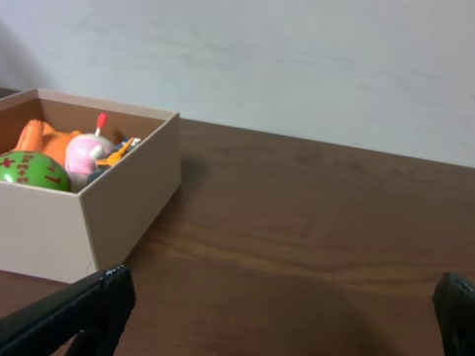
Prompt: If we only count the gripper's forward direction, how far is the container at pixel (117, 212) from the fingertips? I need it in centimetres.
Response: Roughly 17.4 cm

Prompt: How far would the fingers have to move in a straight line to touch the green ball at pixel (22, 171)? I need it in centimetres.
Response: Roughly 27.4 cm

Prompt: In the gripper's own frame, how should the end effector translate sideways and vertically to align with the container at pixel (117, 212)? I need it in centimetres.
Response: Left 14.8 cm; down 7.6 cm

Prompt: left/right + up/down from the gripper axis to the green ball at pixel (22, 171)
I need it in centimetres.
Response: Left 21.5 cm; down 3.4 cm

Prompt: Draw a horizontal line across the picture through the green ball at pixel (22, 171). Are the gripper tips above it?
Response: No

